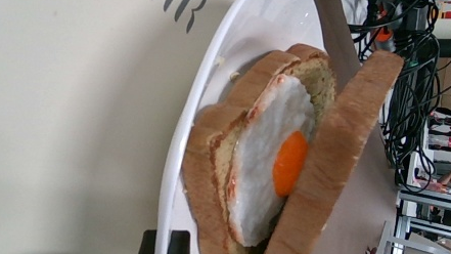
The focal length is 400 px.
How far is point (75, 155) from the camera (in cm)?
15.2
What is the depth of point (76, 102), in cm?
15.0
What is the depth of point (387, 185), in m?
0.955
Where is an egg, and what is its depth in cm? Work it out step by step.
Location: (270, 153)
Edges: (238, 240), (297, 79)
Apparent size = √((297 - 238)² + (240 - 79)²) = 171 px
Physical size ≈ 8.3 cm
Depth = focal length · physical size / apparent size = 400 · 8.3 / 171 = 19.4 cm
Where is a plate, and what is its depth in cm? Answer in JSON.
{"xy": [274, 16], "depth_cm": 20.4}
